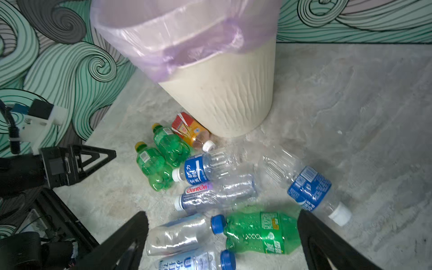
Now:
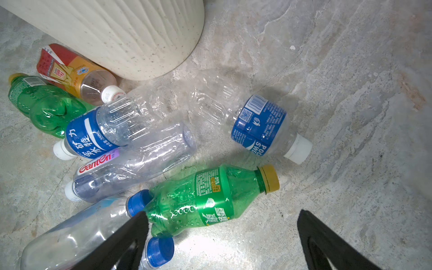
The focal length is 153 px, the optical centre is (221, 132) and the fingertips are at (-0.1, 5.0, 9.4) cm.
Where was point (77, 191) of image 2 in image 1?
[181, 204]
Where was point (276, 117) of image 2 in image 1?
[323, 187]
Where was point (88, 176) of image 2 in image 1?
[191, 196]
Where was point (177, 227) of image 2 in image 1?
[244, 247]
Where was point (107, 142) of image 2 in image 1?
[205, 177]
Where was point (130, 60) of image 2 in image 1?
[225, 129]
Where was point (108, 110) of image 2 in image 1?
[210, 158]
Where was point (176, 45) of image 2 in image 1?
[253, 122]
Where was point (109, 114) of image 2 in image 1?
[210, 160]
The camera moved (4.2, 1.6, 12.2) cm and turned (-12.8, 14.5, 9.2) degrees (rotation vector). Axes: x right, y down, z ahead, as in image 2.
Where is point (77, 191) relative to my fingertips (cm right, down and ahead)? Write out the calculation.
In image 1: (181, 204)
Lens distortion: small
Without the rotation = (181, 204) rotated by (12.8, -14.5, -9.2) degrees = (151, 179)
Shift in x = 151 - 77 = 74 px
Pixels from centre = 151 - 221 = -70 px
Depth = (focal length * move right - pixels from centre * move ahead) / shift = (153 * 4.2 - (-70) * 12.2) / 74 = (642.6 - (-854)) / 74 = 1496.6 / 74 = 20.2 cm
Right of the camera ~ -19.3 cm
Down from the camera ~ 7.4 cm
Offset = (right, down, depth) - fingertips = (-19.3, 7.4, 20.2) - (-0.1, 5.0, 9.4) = (-19.2, 2.4, 10.8) cm
Is that point where the fingertips would close? no
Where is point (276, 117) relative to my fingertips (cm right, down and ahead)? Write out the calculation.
In image 1: (323, 187)
Lens distortion: small, but non-square pixels can throw off triangulation
Depth by eye ~ 16.7 cm
Right of the camera = (x - centre x) * depth / focal length = (276 - 221) * 16.7 / 153 = 6.0 cm
Down from the camera = (y - centre y) * depth / focal length = (117 - 132) * 16.7 / 153 = -1.6 cm
Offset = (right, down, depth) - fingertips = (6.0, -1.6, 16.7) - (-0.1, 5.0, 9.4) = (6.1, -6.6, 7.3) cm
Is that point where the fingertips would close? no
